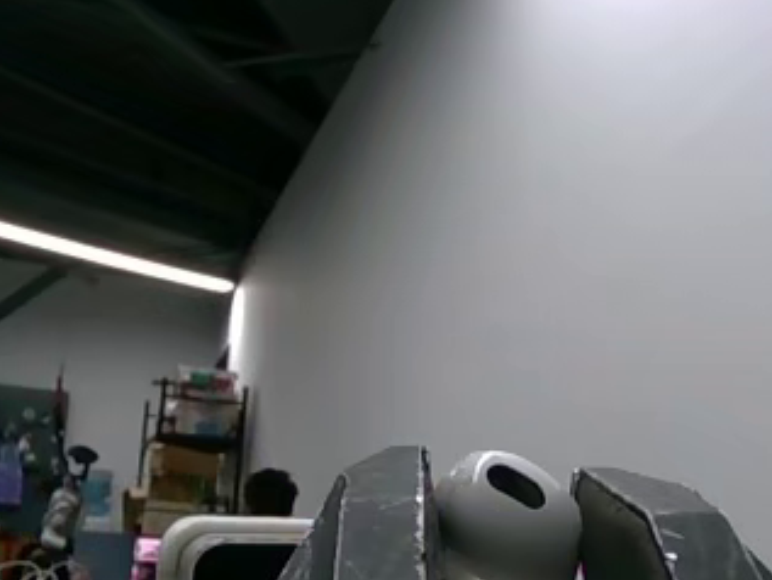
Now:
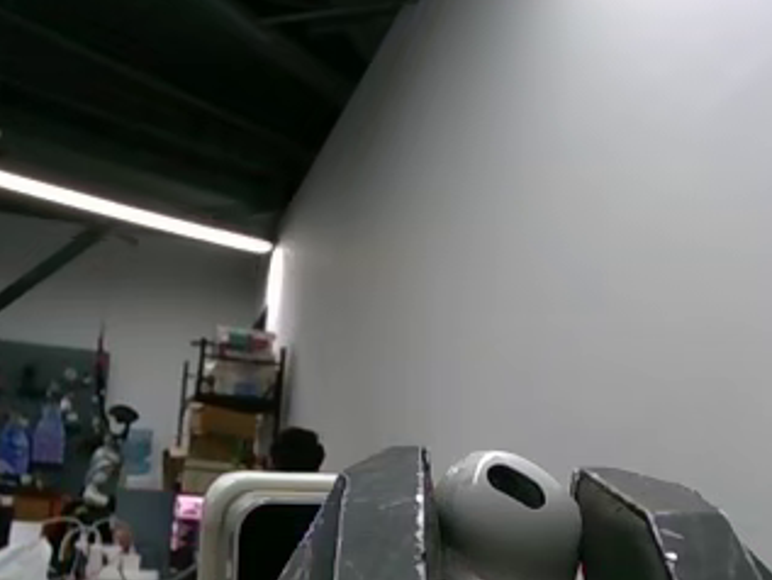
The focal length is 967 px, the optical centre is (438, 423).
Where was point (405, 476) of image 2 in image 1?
on the gripper
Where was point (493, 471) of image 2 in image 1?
on the gripper
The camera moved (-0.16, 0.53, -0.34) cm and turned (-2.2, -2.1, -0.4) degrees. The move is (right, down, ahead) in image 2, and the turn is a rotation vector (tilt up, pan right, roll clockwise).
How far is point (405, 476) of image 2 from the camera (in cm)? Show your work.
Same point in image 1: it moves with the camera, so can't triangulate
Depth ≈ 8.4 cm
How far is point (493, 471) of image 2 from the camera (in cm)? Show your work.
Same point in image 1: it moves with the camera, so can't triangulate
Depth ≈ 9.6 cm
